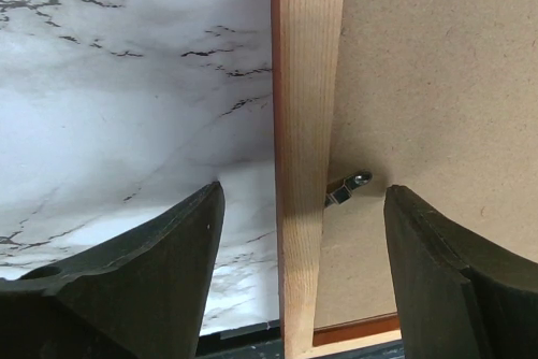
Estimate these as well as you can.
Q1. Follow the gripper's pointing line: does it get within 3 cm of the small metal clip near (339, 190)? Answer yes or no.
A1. yes

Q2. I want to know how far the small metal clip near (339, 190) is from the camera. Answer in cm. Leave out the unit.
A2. 14.9

